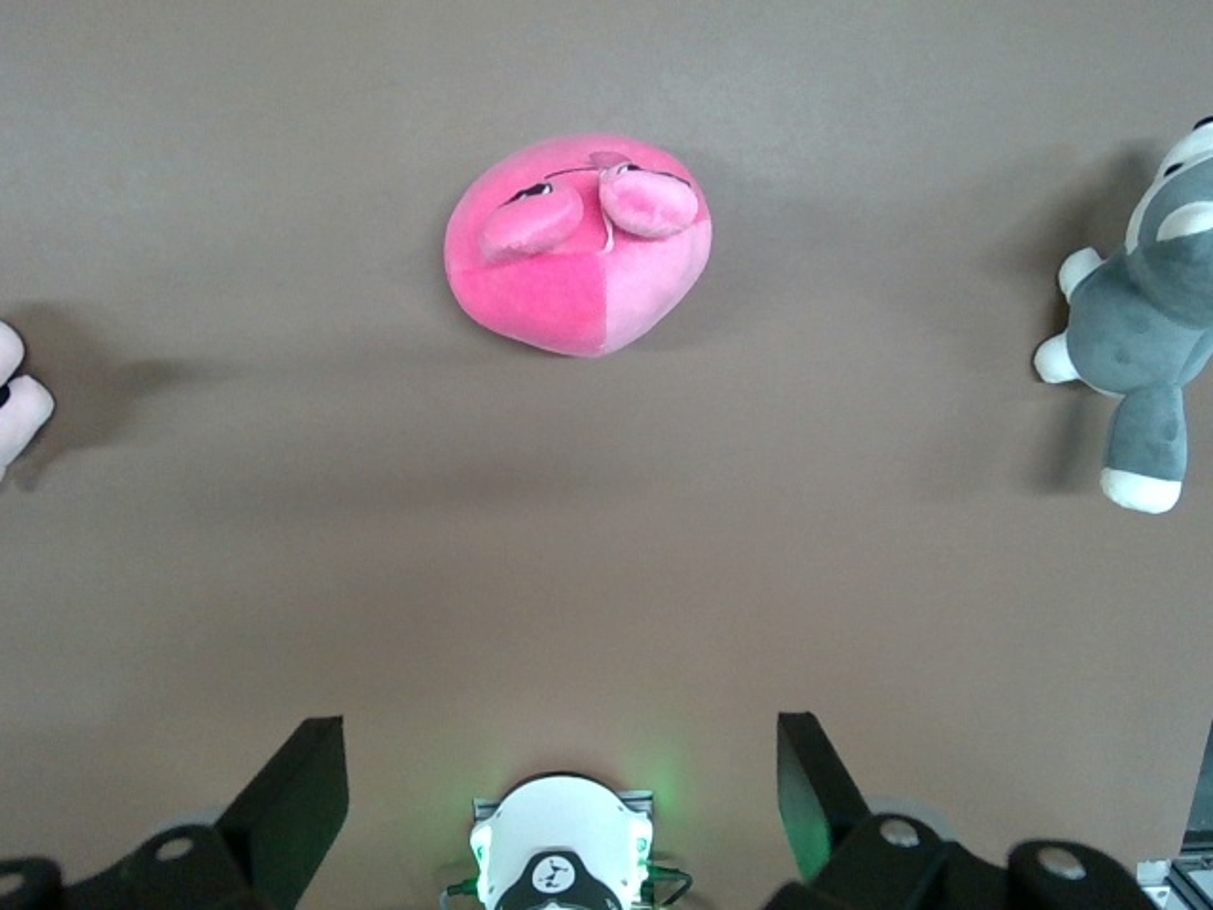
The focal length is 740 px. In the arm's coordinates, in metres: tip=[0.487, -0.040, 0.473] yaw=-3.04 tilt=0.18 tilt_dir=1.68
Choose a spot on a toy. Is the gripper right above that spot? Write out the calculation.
Toy: pixel (579, 237)
Going straight down, the gripper lands at: (591, 361)
Error right in the image ≈ -0.004 m
Error up in the image ≈ 0.102 m
Image right, in the arm's axes = (cos(yaw), sin(yaw)) = (cos(-3.04), sin(-3.04)) = (-0.995, -0.101)
Image up, in the arm's axes = (-sin(yaw), cos(yaw)) = (0.101, -0.995)
Move = error right × image right + error up × image up = -0.004 × (-0.995, -0.101) + 0.102 × (0.101, -0.995) = (0.014, -0.101) m
Goal = tip + move = (0.487, -0.040) + (0.014, -0.101) = (0.501, -0.141) m
Length of the move = √(0.014² + (-0.101)²) = 0.102 m
Lined up (within 0.02 m)? 0.102 ≥ 0.02, so no
